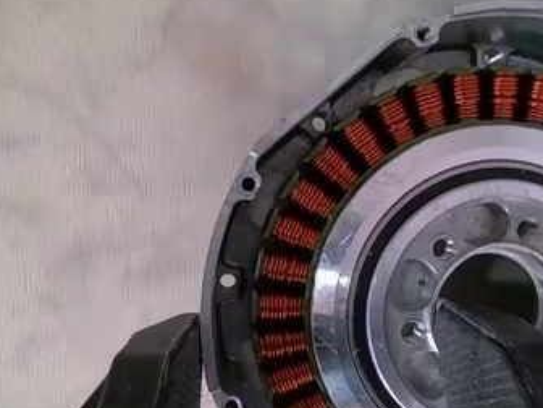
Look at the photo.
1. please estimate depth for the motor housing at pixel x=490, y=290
115 mm.
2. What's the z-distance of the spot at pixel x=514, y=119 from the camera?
111 mm.
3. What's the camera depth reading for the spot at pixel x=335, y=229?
109 mm.
